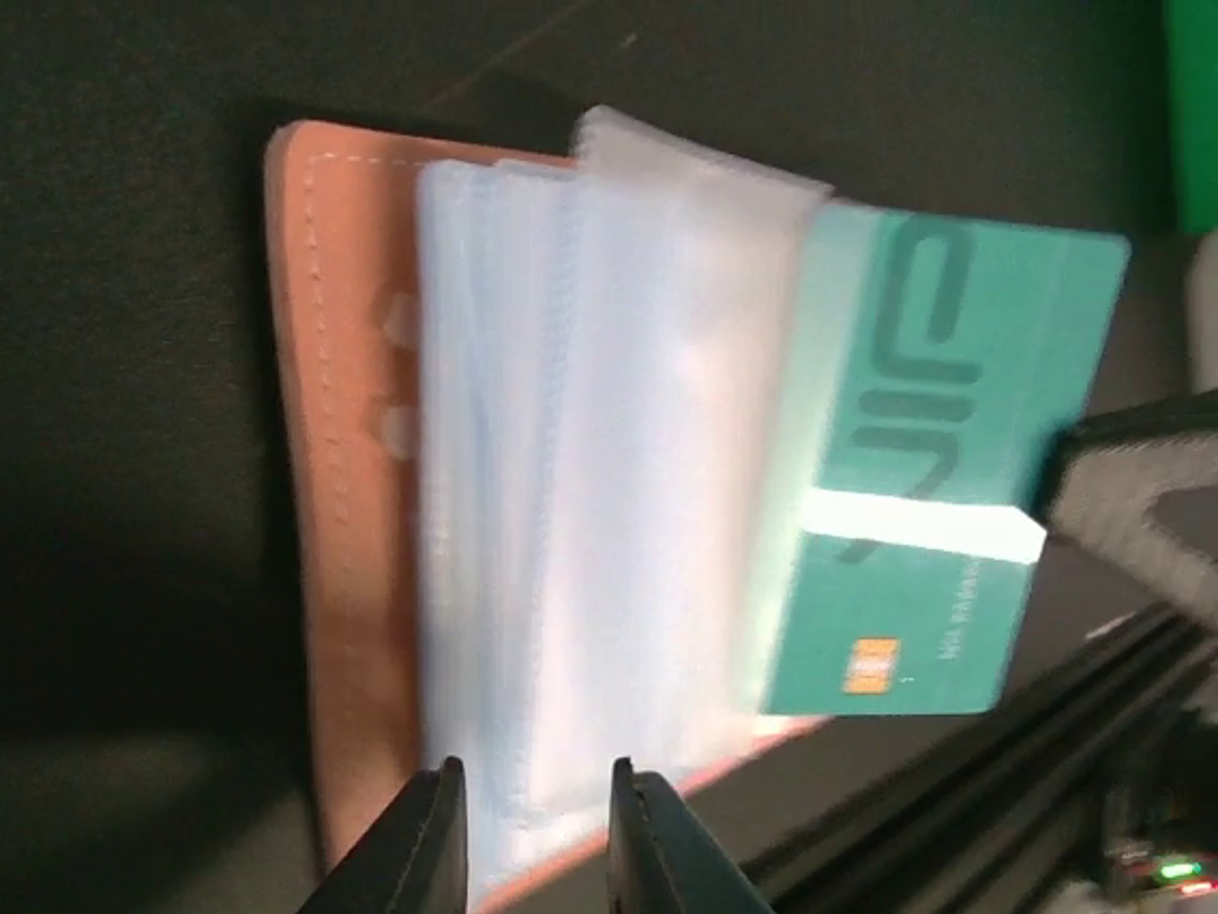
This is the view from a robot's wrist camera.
Q1. What's the biggest dimension of the teal credit card (cm)? Answer in a sentence.
A1. The physical length of the teal credit card comes to roughly 8.4 cm.

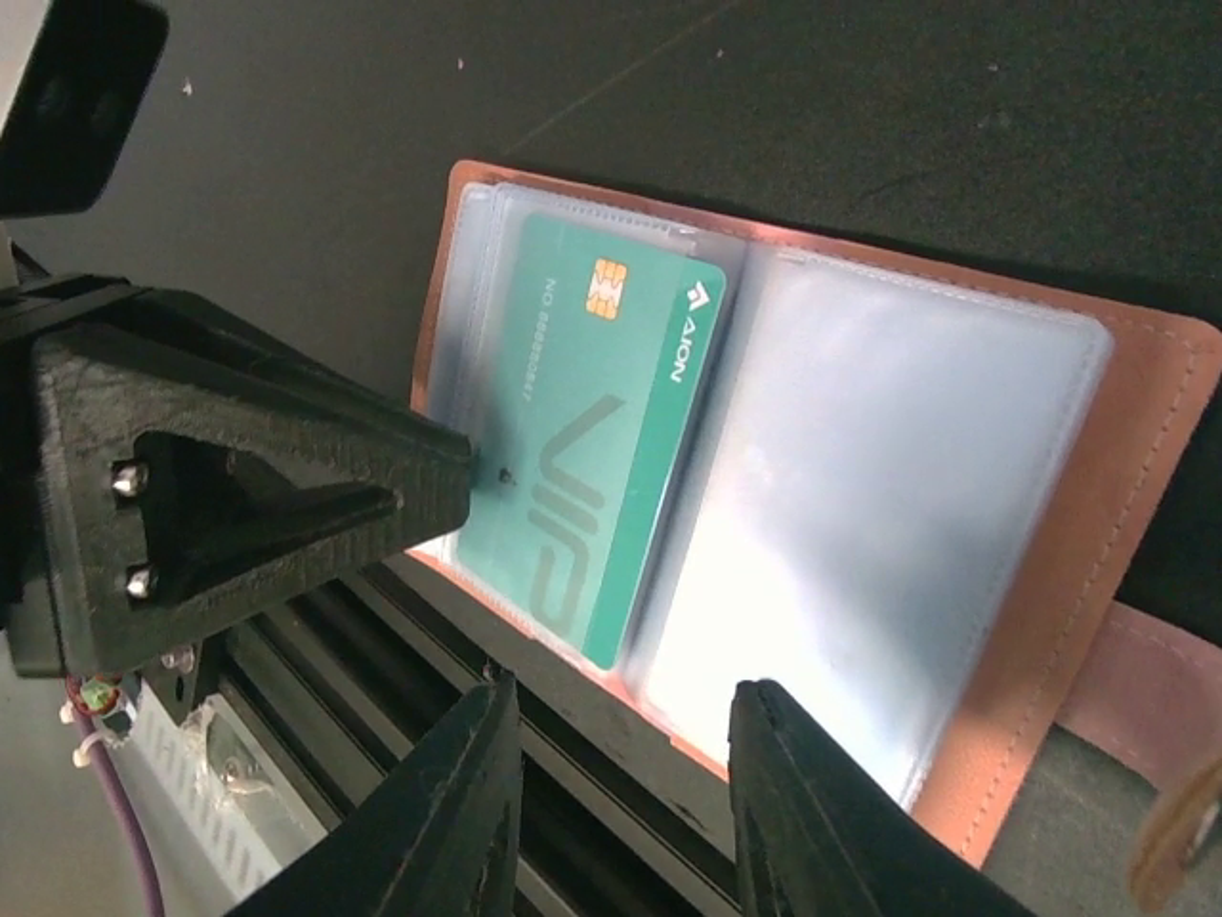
Q2. What's the biggest dimension of the teal card (cm)? Answer in a sentence.
A2. The physical length of the teal card comes to roughly 8.3 cm.

